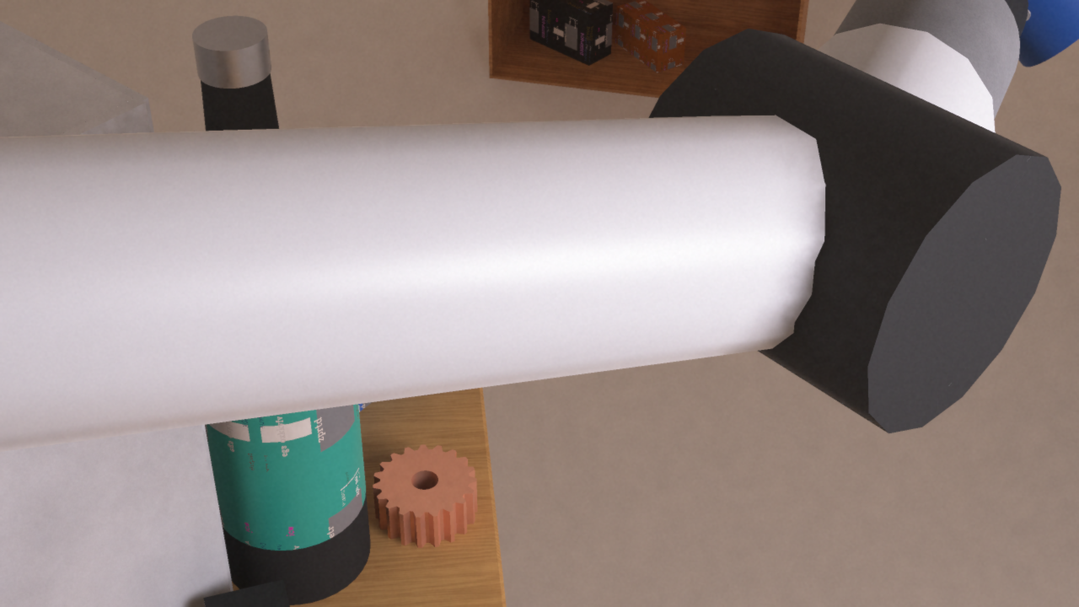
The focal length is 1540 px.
The gear at (425, 496) is at a depth of 0.806 meters.
Measured in 3D, the distance from the gear at (425, 496) to the surface at (109, 602) is 0.180 meters.
Measured from the camera, the surface at (271, 385) is 0.364 meters away.
From the surface at (443, 94) to the surface at (271, 385) it is 2.452 meters.
The distance between the lens and the surface at (443, 94) is 2.781 meters.
